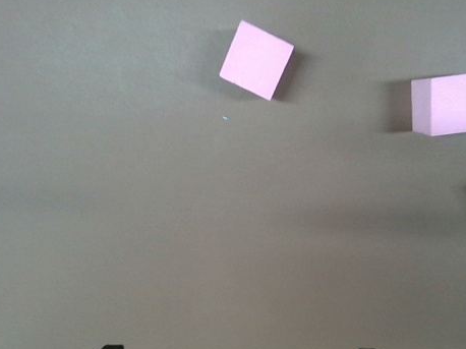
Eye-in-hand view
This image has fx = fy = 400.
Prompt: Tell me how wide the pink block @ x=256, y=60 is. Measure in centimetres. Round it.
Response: I'd put it at 6 centimetres.

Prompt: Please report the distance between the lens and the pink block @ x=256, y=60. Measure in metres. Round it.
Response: 0.40 metres.

